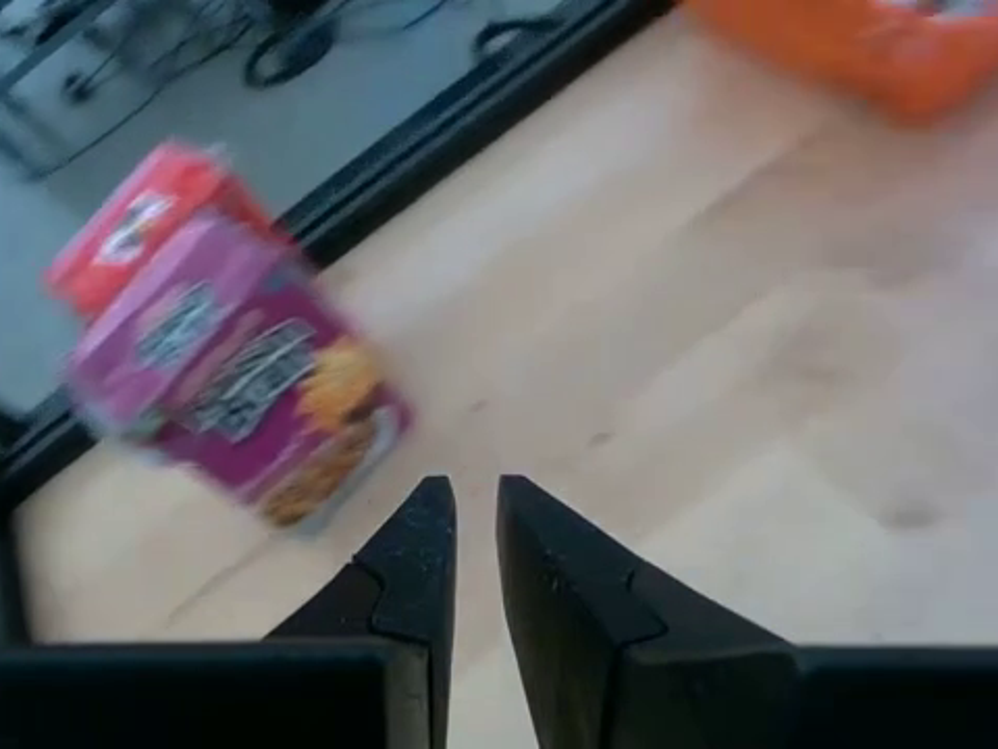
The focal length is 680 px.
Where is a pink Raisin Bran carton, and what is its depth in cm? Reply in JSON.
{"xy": [223, 371], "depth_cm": 20.7}
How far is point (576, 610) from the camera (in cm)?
6.9
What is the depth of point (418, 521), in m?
0.09
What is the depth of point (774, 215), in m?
0.27
